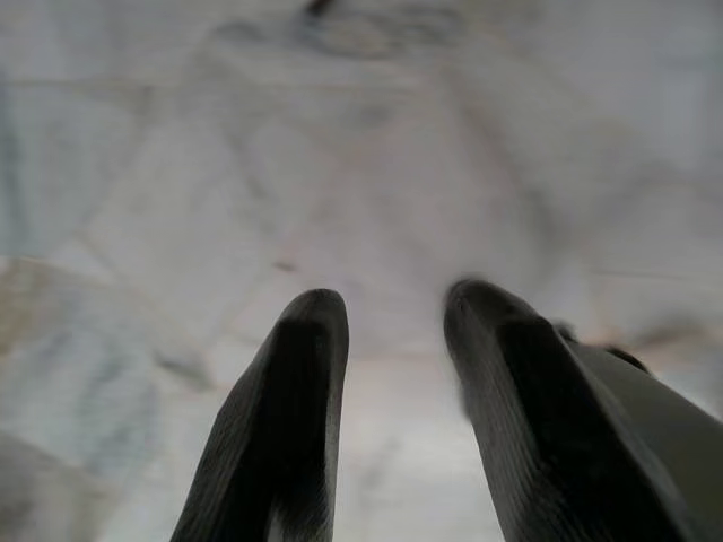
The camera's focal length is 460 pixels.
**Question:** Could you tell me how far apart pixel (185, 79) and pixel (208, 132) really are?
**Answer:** My estimate is 10.0 cm.

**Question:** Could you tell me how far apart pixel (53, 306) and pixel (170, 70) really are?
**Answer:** My estimate is 46.0 cm.

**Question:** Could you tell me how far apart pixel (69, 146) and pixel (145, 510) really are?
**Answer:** My estimate is 64.3 cm.

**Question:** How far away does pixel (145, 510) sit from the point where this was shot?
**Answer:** Around 77.4 cm.

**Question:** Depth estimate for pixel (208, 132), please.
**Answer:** 75.1 cm from the camera.

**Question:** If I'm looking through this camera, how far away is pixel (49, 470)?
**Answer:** Its depth is about 82.0 cm.

